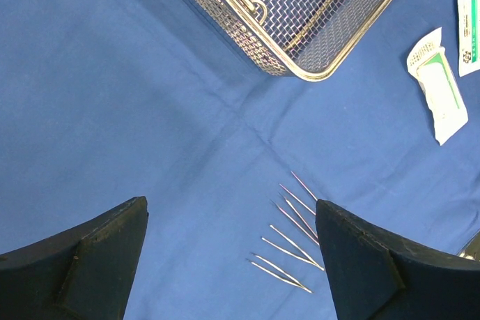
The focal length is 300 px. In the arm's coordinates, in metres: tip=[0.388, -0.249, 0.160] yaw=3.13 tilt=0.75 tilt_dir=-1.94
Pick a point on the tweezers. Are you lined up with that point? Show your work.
Tweezers: at (291, 280)
Where the gripper would land if it went straight down: (186, 161)
Offset right in the picture ~ 0.117 m
Offset up in the picture ~ -0.146 m
Picture right, in the arm's axes = (cos(yaw), sin(yaw)) = (cos(3.13), sin(3.13)) = (-1.000, 0.012)
Picture up, in the arm's axes = (-sin(yaw), cos(yaw)) = (-0.012, -1.000)
Move = offset right * picture right + offset up * picture up = 0.117 * (-1.000, 0.012) + (-0.146) * (-0.012, -1.000) = (-0.115, 0.147) m
New position = tip + move = (0.388, -0.249) + (-0.115, 0.147) = (0.273, -0.102) m
Distance to move = sqrt((-0.115)**2 + 0.147**2) = 0.187 m
Lined up (within 0.02 m)? 0.187 >= 0.02, so no
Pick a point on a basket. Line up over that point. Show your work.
Basket: at (297, 34)
Where the gripper would land if it went straight down: (186, 161)
Offset right in the picture ~ 0.107 m
Offset up in the picture ~ 0.117 m
Picture right, in the arm's axes = (cos(yaw), sin(yaw)) = (cos(3.13), sin(3.13)) = (-1.000, 0.012)
Picture up, in the arm's axes = (-sin(yaw), cos(yaw)) = (-0.012, -1.000)
Move = offset right * picture right + offset up * picture up = 0.107 * (-1.000, 0.012) + 0.117 * (-0.012, -1.000) = (-0.108, -0.116) m
New position = tip + move = (0.388, -0.249) + (-0.108, -0.116) = (0.280, -0.365) m
Distance to move = sqrt((-0.108)**2 + (-0.116)**2) = 0.158 m
Lined up before moving (within 0.02 m)? 0.158 >= 0.02, so no
